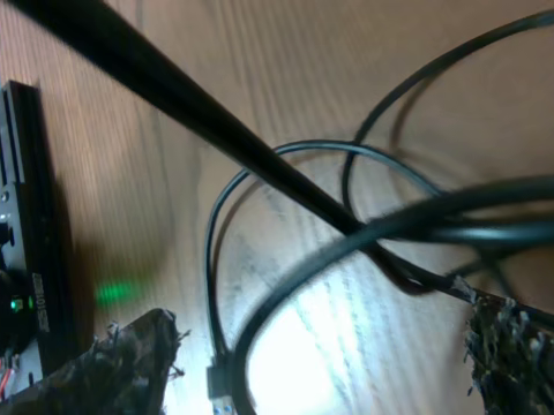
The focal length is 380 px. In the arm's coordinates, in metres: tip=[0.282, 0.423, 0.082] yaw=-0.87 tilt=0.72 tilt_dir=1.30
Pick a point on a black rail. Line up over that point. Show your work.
Black rail: pixel (19, 208)
Going straight down, the gripper lands at: (398, 306)
Error right in the picture: about -0.290 m
Error up in the picture: about 0.059 m
Picture right, in the arm's axes = (cos(yaw), sin(yaw)) = (cos(-0.87), sin(-0.87)) = (0.645, -0.764)
Picture up, in the arm's axes = (-sin(yaw), cos(yaw)) = (0.764, 0.645)
Move = error right * picture right + error up * picture up = -0.290 * (0.645, -0.764) + 0.059 * (0.764, 0.645) = (-0.142, 0.260) m
Goal = tip + move = (0.282, 0.423) + (-0.142, 0.260) = (0.140, 0.683) m
Distance to move = sqrt((-0.142)^2 + 0.260^2) = 0.296 m
Lined up before moving (within 0.02 m)? 0.296 >= 0.02, so no
